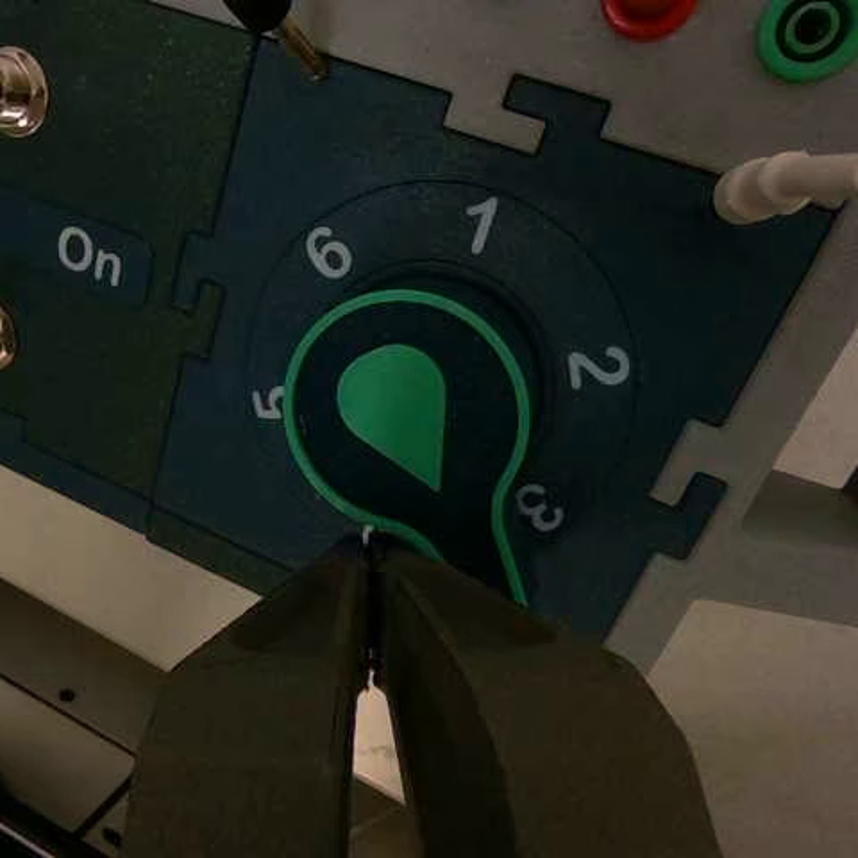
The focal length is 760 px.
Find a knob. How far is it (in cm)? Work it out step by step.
Pixel: (408, 424)
Edge pixels: (286, 431), (528, 443)
Apparent span = √((528 - 286)² + (443 - 431)²) = 242 px
Actual span ≈ 4.1 cm
Depth = focal length × actual span / apparent span = 760 × 4.1 / 242 = 12.9 cm
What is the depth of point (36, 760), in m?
0.45
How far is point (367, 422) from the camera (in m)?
0.13
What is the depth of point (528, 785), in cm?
6.9
